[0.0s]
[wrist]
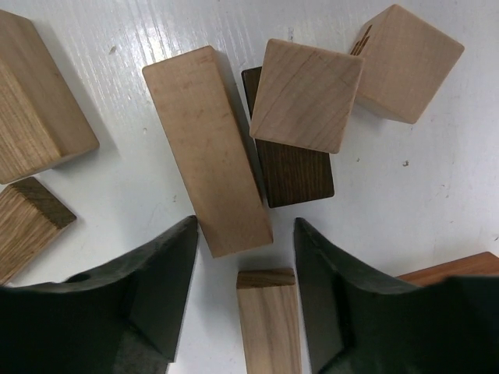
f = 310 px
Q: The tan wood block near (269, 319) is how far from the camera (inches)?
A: around 6.0in
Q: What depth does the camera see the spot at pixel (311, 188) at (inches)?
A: around 5.2in
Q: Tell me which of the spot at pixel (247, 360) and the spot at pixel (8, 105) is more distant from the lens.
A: the spot at pixel (247, 360)
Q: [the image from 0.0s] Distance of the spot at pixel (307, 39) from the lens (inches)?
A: around 5.1in
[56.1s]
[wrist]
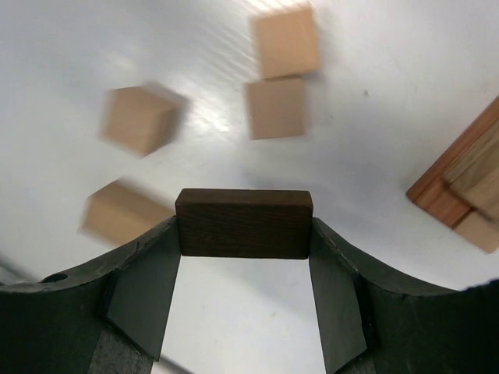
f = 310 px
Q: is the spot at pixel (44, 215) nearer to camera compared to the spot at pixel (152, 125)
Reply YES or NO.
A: NO
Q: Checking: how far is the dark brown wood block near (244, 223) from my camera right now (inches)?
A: around 5.2in
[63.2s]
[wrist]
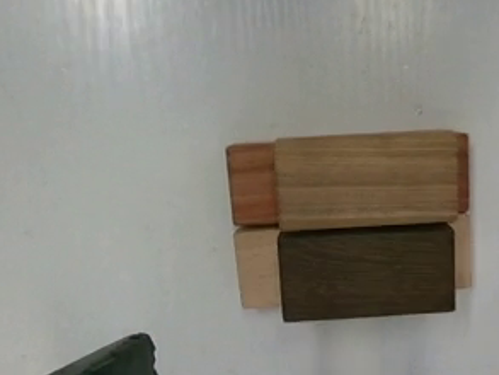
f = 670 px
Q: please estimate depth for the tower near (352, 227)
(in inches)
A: around 8.8in
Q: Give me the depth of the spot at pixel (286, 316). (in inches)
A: around 9.0in
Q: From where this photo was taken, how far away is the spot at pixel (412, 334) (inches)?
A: around 10.5in
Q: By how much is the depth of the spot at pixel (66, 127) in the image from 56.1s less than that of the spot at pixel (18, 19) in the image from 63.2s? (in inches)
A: 2.3in
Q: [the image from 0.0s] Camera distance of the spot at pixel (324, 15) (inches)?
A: around 5.0in
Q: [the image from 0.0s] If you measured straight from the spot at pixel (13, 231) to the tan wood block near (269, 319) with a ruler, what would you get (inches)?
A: around 5.1in
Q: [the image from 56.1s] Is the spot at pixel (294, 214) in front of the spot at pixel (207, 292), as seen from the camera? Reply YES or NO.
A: YES
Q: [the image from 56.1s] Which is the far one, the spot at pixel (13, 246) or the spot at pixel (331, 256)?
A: the spot at pixel (13, 246)
